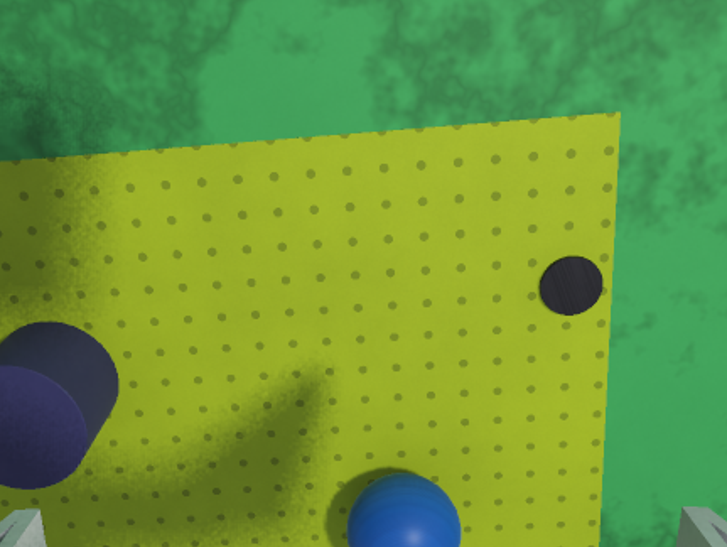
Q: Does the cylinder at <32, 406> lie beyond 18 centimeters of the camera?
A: yes
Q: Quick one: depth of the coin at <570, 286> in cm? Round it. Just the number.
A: 26
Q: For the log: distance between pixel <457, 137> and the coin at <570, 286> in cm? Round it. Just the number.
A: 6
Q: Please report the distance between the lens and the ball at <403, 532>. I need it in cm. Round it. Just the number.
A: 25
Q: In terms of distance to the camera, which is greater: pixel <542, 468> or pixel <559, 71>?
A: pixel <542, 468>
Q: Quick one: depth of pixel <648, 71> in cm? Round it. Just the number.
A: 24
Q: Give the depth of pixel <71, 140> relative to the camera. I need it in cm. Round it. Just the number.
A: 24
